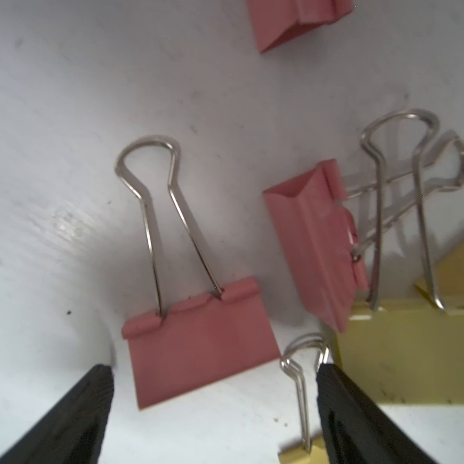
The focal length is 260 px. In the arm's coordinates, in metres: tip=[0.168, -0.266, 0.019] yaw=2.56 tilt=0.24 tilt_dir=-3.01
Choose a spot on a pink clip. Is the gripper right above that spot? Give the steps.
Pink clip: at (314, 224)
Spot straight below the gripper: (216, 374)
Gap right in the picture ~ 0.030 m
Gap up in the picture ~ 0.052 m
Picture right, in the arm's axes = (cos(yaw), sin(yaw)) = (cos(2.56), sin(2.56)) = (-0.836, 0.549)
Picture up, in the arm's axes = (-sin(yaw), cos(yaw)) = (-0.549, -0.836)
Move = gap right * picture right + gap up * picture up = 0.030 * (-0.836, 0.549) + 0.052 * (-0.549, -0.836) = (-0.054, -0.027) m
New position = tip + move = (0.168, -0.266) + (-0.054, -0.027) = (0.114, -0.293) m
Distance to move = sqrt((-0.054)**2 + (-0.027)**2) = 0.060 m
Lined up (within 0.02 m)? 0.060 >= 0.02, so no
